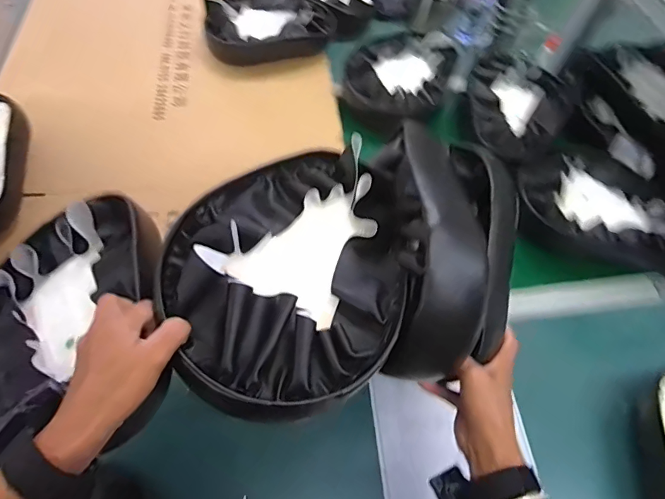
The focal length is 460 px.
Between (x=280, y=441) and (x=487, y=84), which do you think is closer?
(x=280, y=441)

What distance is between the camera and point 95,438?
12.92 inches

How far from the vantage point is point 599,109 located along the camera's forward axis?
93.7 centimetres

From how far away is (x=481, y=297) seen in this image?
1.342 feet

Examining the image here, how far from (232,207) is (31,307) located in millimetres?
251

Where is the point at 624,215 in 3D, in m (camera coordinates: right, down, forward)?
(0.506, -0.062, 0.807)

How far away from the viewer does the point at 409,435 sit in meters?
0.62

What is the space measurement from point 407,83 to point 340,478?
727 mm

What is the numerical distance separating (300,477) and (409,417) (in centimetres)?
16.7

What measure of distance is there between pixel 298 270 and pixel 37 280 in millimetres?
303

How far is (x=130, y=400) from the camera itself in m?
0.34

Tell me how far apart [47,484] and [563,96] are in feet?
3.45

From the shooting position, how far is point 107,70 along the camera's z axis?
99.7 cm

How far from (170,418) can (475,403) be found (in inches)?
15.92

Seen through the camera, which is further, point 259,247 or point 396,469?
point 396,469

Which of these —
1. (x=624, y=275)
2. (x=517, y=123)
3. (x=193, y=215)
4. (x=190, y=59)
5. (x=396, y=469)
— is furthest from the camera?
(x=190, y=59)

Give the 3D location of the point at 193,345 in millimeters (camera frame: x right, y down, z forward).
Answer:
(-117, 79, 393)

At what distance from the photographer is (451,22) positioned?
3.652ft

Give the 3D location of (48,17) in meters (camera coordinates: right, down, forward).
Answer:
(-0.648, -0.530, 1.005)

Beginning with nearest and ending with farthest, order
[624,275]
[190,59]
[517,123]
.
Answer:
1. [624,275]
2. [517,123]
3. [190,59]

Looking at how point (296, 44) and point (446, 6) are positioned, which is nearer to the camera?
point (296, 44)

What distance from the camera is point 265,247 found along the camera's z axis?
1.468 ft

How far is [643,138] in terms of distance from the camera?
0.96 meters
